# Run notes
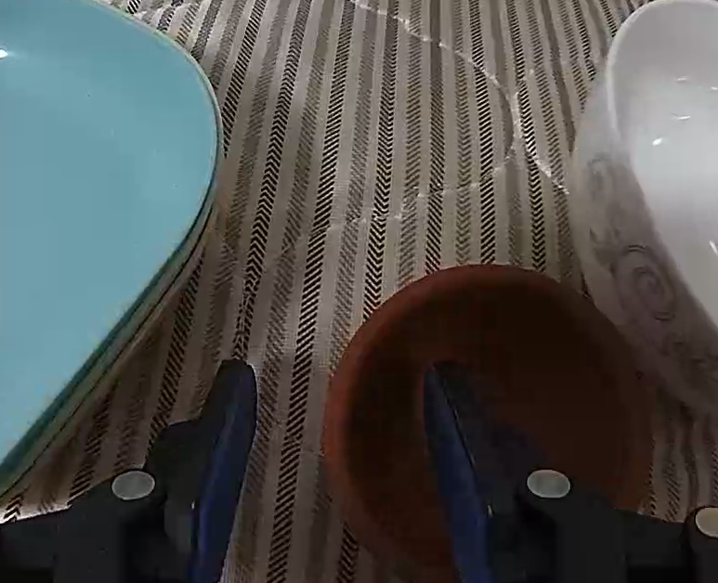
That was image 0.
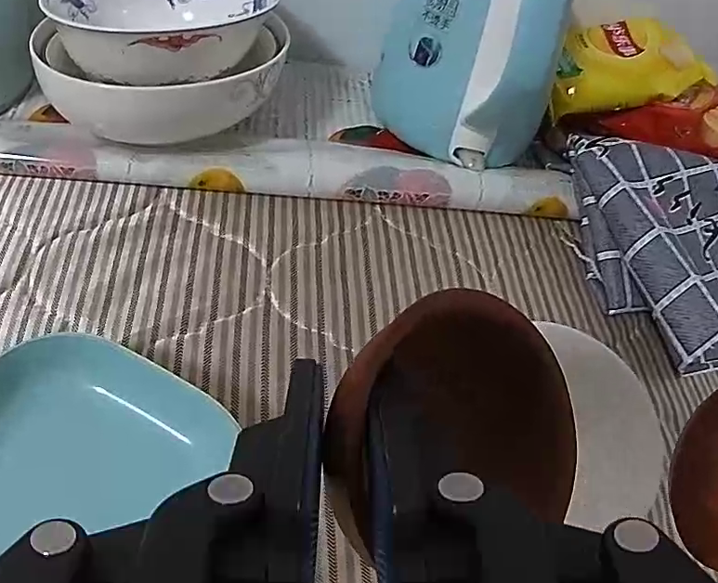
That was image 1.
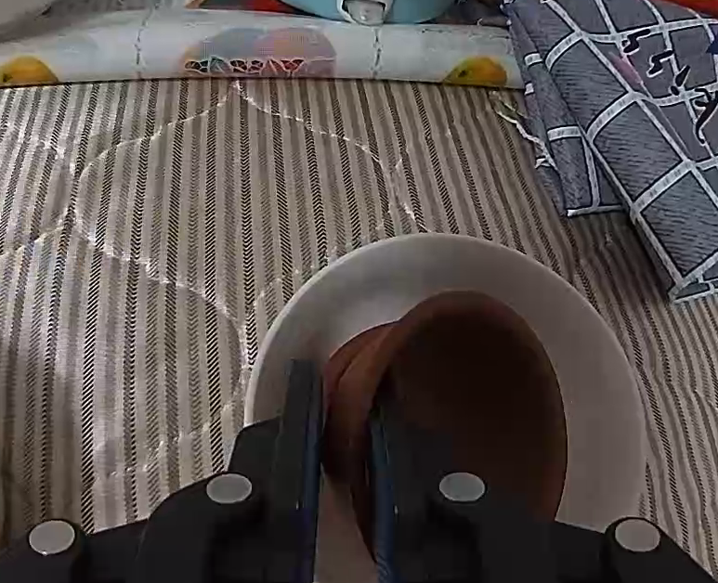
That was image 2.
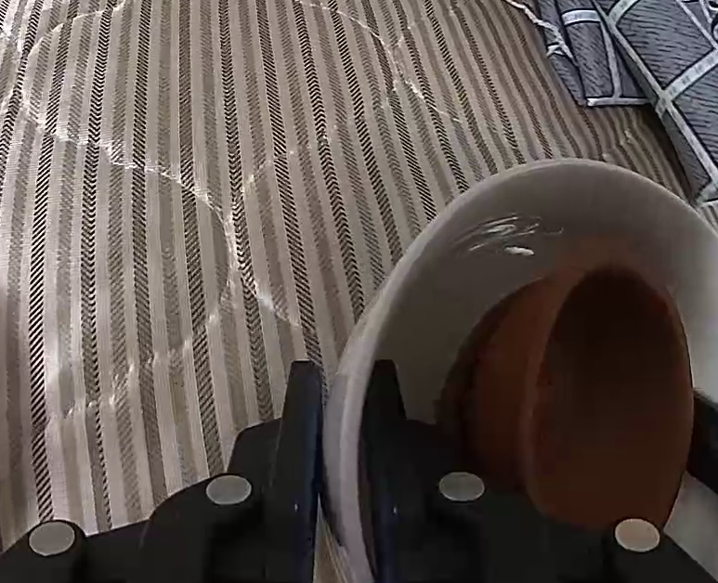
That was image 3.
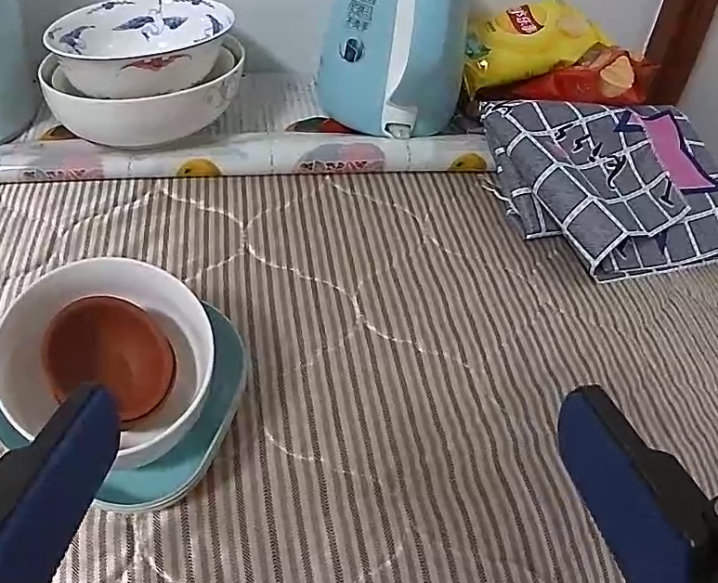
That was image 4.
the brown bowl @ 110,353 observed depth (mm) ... 289
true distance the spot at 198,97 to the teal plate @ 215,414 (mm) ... 266
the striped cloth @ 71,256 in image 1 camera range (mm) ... 323
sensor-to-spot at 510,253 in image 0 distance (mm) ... 159
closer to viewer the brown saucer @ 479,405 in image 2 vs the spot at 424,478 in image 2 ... spot at 424,478 in image 2
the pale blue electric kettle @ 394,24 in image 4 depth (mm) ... 457
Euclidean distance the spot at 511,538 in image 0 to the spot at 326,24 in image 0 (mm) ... 172
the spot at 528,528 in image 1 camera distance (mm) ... 73
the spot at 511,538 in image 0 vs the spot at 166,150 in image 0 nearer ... spot at 511,538 in image 0
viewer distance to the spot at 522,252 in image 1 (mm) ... 409
